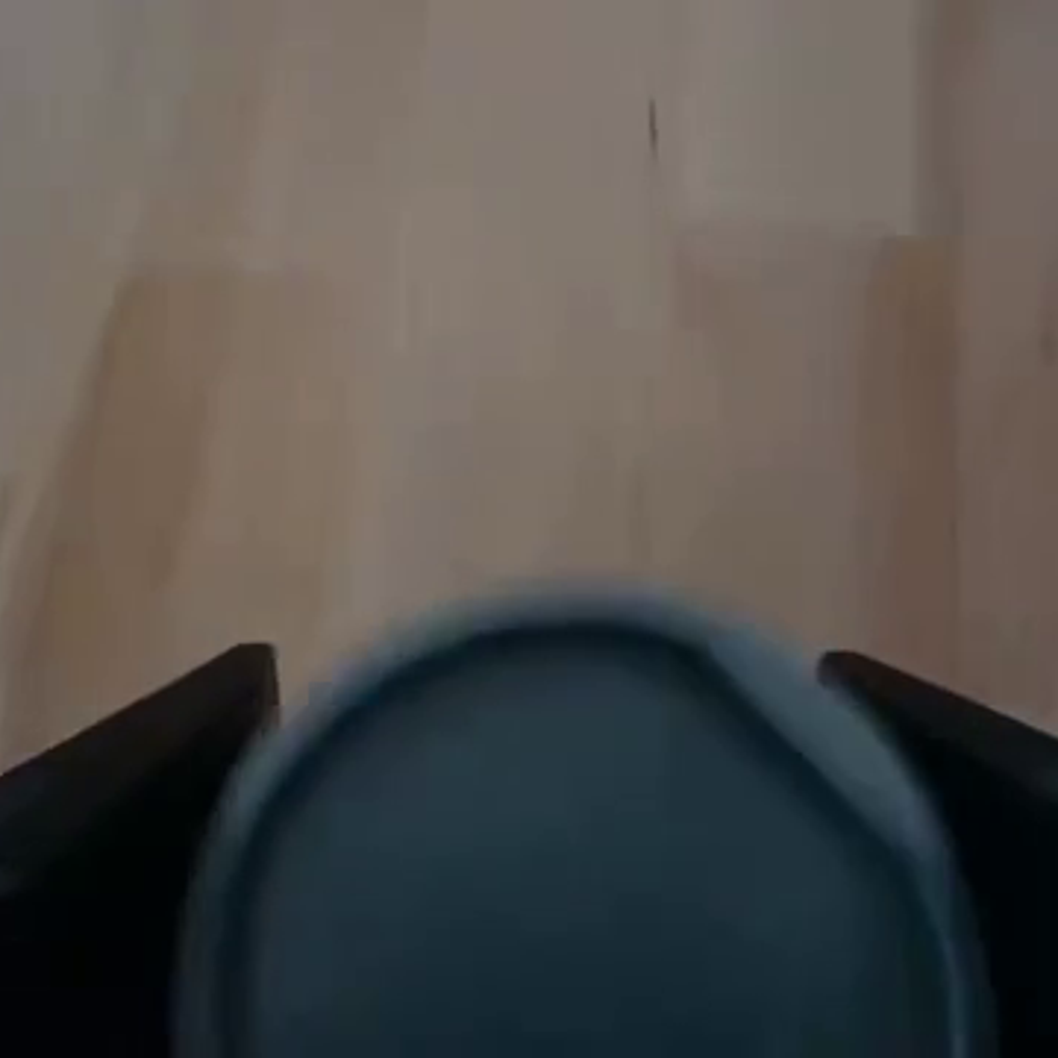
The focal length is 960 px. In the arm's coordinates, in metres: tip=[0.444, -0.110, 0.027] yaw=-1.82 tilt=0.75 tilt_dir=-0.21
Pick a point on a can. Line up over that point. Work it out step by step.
Can: pixel (580, 824)
Where the gripper would land: (566, 703)
Offset right in the picture ≈ 0.000 m
Offset up in the picture ≈ -0.016 m
Picture right, in the arm's axes = (cos(yaw), sin(yaw)) = (cos(-1.82), sin(-1.82)) = (-0.247, -0.969)
Picture up, in the arm's axes = (-sin(yaw), cos(yaw)) = (0.969, -0.247)
Move = offset right × picture right + offset up × picture up = 0.000 × (-0.247, -0.969) + (-0.016) × (0.969, -0.247) = (-0.016, 0.004) m
Goal = tip + move = (0.444, -0.110) + (-0.016, 0.004) = (0.428, -0.106) m
Distance to move = √((-0.016)² + 0.004²) = 0.016 m
Lined up before the move (within 0.02 m)? 0.016 < 0.02, so yes
